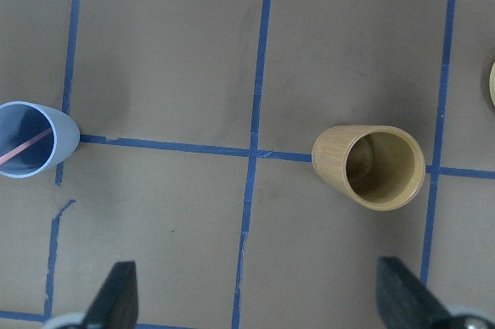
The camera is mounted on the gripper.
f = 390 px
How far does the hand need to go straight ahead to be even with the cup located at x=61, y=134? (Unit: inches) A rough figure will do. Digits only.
10
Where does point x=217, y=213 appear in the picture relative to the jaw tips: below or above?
above
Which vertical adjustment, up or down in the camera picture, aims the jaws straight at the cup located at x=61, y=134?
up
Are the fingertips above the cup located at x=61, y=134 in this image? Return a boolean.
false
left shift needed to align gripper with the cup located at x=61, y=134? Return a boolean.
true
